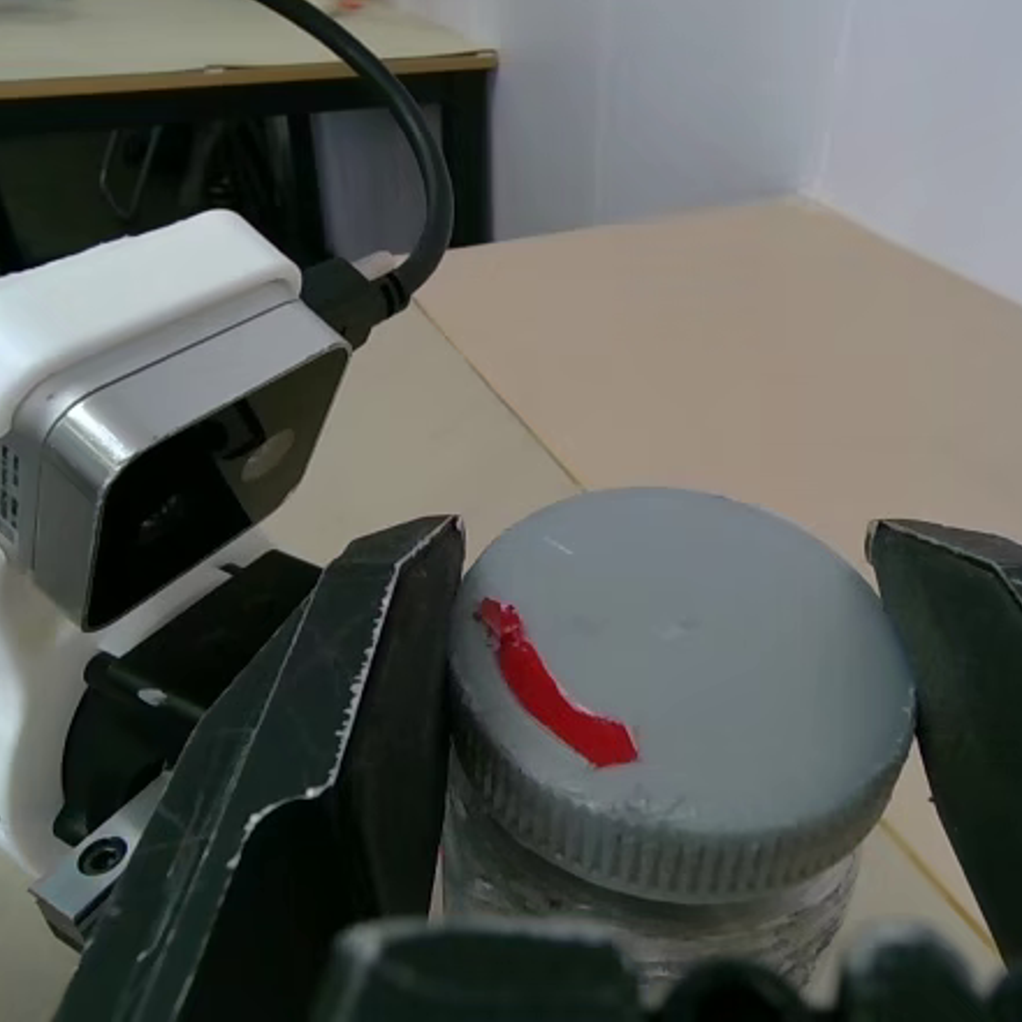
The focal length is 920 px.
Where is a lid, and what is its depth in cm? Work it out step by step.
Pixel: (682, 689)
Opposite edges: (453, 695), (911, 695)
Size in pixels = 911 - 453 = 458 px
Physical size ≈ 4.3 cm
Depth = focal length * physical size / size in pixels = 920 * 4.3 / 458 = 8.6 cm
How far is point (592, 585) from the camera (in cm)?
9.5
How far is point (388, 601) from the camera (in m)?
0.072
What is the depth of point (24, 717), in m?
0.141
